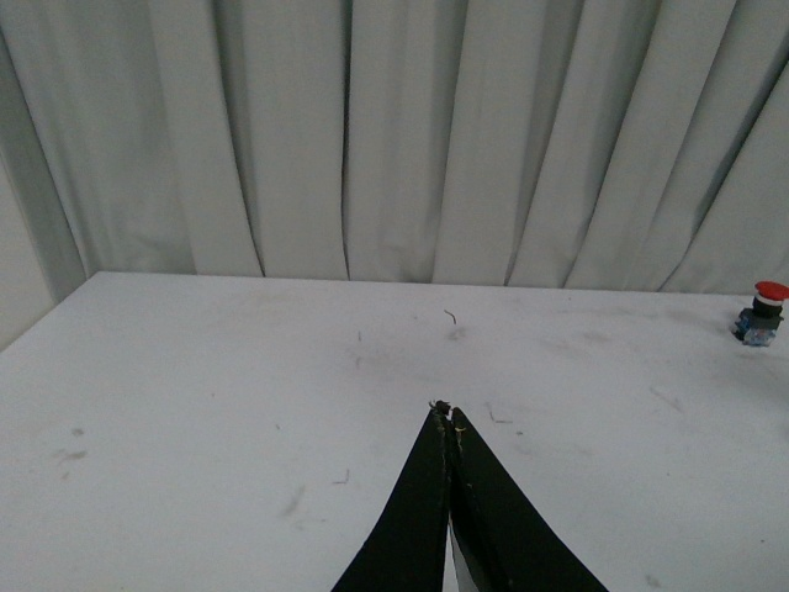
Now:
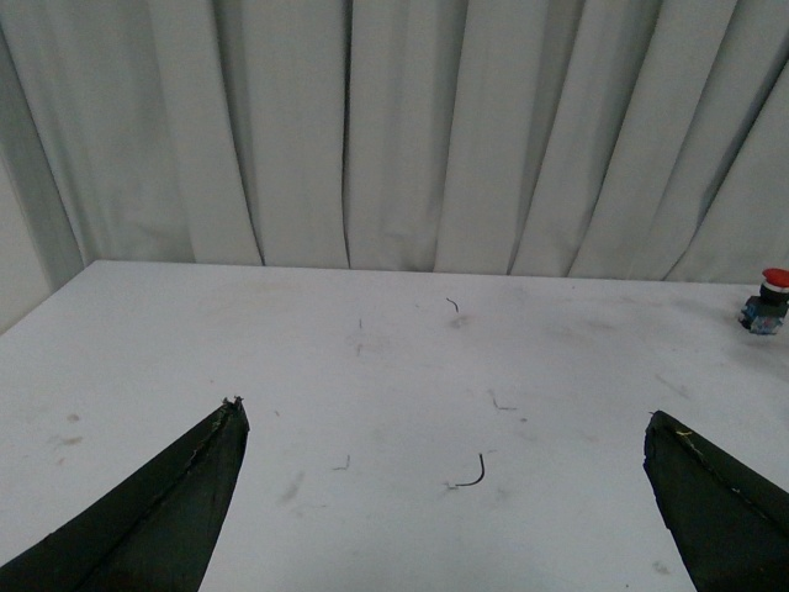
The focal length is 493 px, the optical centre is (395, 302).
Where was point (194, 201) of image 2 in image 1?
[195, 214]
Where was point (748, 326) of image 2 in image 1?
[742, 337]
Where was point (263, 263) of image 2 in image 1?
[263, 274]
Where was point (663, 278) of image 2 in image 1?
[659, 289]
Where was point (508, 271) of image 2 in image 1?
[505, 282]
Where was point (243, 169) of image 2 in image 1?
[244, 182]
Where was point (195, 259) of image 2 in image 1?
[196, 271]
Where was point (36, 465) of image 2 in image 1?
[41, 479]
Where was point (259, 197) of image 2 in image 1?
[259, 210]
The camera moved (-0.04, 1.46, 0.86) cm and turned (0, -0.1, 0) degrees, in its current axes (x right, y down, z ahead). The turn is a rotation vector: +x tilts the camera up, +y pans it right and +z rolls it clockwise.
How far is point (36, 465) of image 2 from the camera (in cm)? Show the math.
Same point in image 1: (41, 479)
Lens distortion: small
With the camera's turn undone = (41, 479) rotated by (0, 0.1, 0) degrees = (42, 479)
Shift in y = 479 - 465 = 14 px
Pixels from centre = 479 - 302 = 177 px
Depth = (focal length * move down - pixels from centre * move ahead) / shift = (493 * 1.46 - 177 * 0.86) / 14 = (719.78 - 152.22) / 14 = 567.56 / 14 = 40.5 cm
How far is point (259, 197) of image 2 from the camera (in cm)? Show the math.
Same point in image 1: (259, 210)
Lens distortion: small
With the camera's turn undone = (259, 210) rotated by (0, 0.1, 0) degrees = (260, 210)
Shift in y = 210 - 197 = 13 px
Pixels from centre = 210 - 302 = -92 px
Depth = (focal length * move down - pixels from centre * move ahead) / shift = (493 * 1.46 - (-92) * 0.86) / 13 = (719.78 - (-79.12)) / 13 = 798.9 / 13 = 61.5 cm
